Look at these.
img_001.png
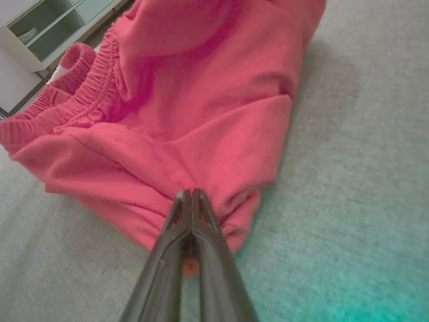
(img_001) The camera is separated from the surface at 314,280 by 2.9 in.
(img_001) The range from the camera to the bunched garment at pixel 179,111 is 4.8 in.
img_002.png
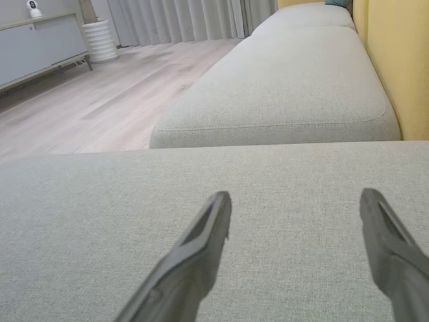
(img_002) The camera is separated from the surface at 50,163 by 24.4 in.
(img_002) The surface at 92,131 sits 72.4 in from the camera.
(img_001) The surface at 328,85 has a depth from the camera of 4.6 in.
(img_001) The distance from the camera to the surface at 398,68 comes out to 4.3 in.
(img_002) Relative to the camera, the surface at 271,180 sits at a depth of 15.4 in.
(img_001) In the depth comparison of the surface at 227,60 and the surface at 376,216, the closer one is the surface at 376,216.
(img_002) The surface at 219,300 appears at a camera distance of 10.3 in.
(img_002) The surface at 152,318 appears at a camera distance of 2.7 in.
